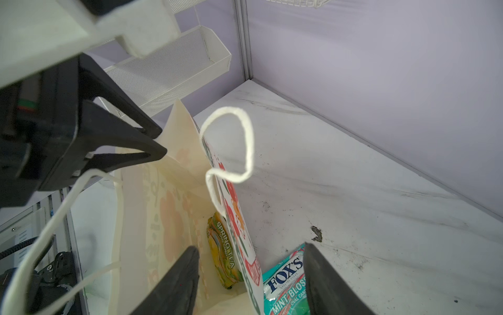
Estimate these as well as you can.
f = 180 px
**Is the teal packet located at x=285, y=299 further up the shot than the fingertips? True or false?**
False.

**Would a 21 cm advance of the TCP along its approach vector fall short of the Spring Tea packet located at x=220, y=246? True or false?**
False.

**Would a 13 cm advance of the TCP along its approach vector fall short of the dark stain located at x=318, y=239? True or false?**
True.

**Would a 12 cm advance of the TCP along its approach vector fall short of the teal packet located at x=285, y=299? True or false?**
False.

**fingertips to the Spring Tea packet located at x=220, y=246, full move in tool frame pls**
Move the gripper 0.046 m to the left, 0.191 m down and 0.146 m forward.

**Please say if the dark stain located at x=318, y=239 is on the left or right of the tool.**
Right!

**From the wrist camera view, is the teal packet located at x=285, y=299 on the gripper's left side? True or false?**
False.

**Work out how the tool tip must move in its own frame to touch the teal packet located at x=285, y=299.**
In the end effector's own frame, reaching the teal packet located at x=285, y=299 takes a move of 0.064 m to the right, 0.250 m down and 0.097 m forward.

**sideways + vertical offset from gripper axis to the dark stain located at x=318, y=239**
To center the dark stain located at x=318, y=239 on the tool axis, the gripper moves 0.151 m to the right and 0.232 m down.

